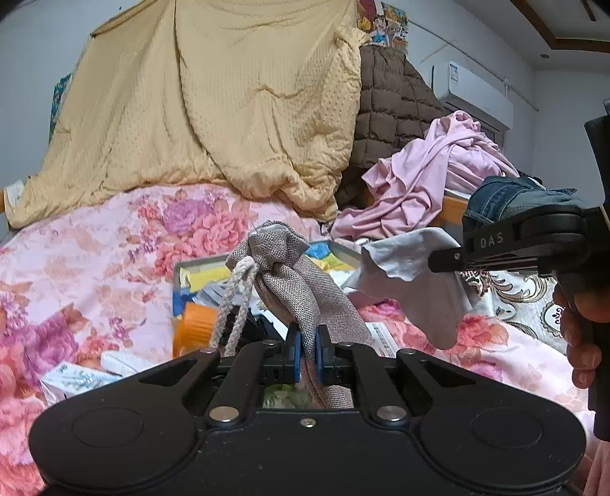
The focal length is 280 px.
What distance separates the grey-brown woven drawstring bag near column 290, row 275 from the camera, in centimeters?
15.4
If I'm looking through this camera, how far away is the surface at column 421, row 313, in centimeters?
24.1
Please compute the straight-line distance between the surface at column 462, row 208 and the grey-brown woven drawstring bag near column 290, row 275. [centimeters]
55.1
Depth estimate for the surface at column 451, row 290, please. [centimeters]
21.6
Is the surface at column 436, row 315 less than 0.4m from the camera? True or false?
True
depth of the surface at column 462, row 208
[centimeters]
55.9
